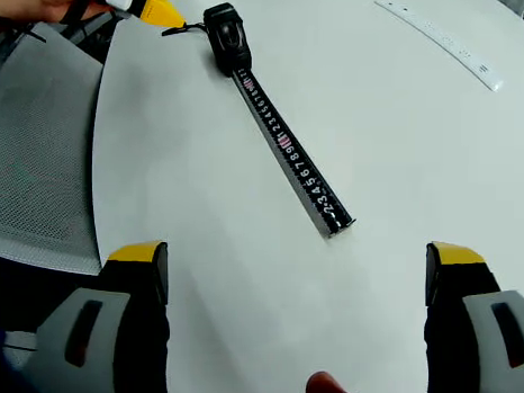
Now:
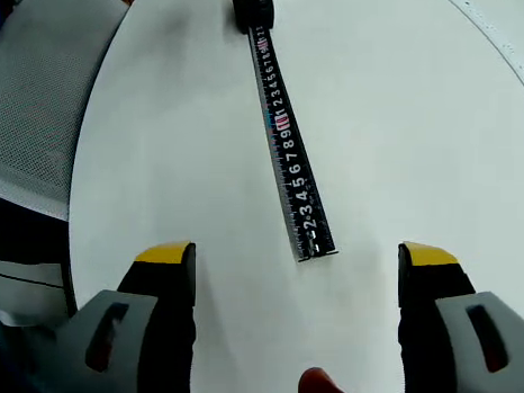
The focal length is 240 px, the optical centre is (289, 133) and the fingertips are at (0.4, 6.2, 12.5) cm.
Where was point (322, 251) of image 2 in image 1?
[343, 225]
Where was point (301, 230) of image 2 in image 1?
[324, 214]
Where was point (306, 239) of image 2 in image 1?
[329, 220]
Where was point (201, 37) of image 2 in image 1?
[190, 85]
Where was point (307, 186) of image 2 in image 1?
[318, 182]
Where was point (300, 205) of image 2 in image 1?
[317, 197]
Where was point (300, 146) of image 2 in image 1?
[305, 156]
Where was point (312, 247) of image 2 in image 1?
[335, 224]
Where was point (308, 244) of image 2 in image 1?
[332, 223]
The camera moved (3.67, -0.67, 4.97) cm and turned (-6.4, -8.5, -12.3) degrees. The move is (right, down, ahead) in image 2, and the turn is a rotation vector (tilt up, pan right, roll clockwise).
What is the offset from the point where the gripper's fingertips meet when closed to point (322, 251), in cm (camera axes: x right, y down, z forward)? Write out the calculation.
Same point in image 1: (343, 225)
Lens distortion: large, but it mostly cancels out here
Without the rotation = (343, 225) rotated by (6.4, 8.5, 12.3) degrees = (360, 211)
Disparity in y = 211 - 251 = -40 px
Pixels from centre = 211 - 133 = 78 px
Depth = (focal length * move down - pixels from centre * move ahead) / disparity = (240 * (-0.67) - 78 * 4.97) / (-40) = (-160.8 - 387.66) / (-40) = -548.46 / (-40) = 13.7 cm
Right of the camera: about 2.1 cm
Down from the camera: about 7.4 cm
From the fingertips = (right, down, depth) - fingertips = (2.1, 7.4, 13.7) - (0.4, 6.2, 12.5) = (1.7, 1.2, 1.2) cm
If I closed now, would that point be between the fingertips? maybe
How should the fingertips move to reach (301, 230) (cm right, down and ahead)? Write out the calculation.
Same point in image 1: (324, 214)
Lens distortion: small
Without the rotation = (324, 214) rotated by (6.4, 8.5, 12.3) degrees = (344, 196)
Disparity in x = 344 - 301 = 43 px
Pixels from centre = 344 - 289 = 55 px
Depth = (focal length * move right - pixels from centre * move ahead) / disparity = (240 * 3.67 - 55 * 4.97) / 43 = (880.8 - 273.35) / 43 = 607.45 / 43 = 14.1 cm
Right of the camera: about 0.8 cm
Down from the camera: about 6.0 cm
From the fingertips = (right, down, depth) - fingertips = (0.8, 6.0, 14.1) - (0.4, 6.2, 12.5) = (0.4, -0.2, 1.6) cm
If I closed now, would that point be between the fingertips? no
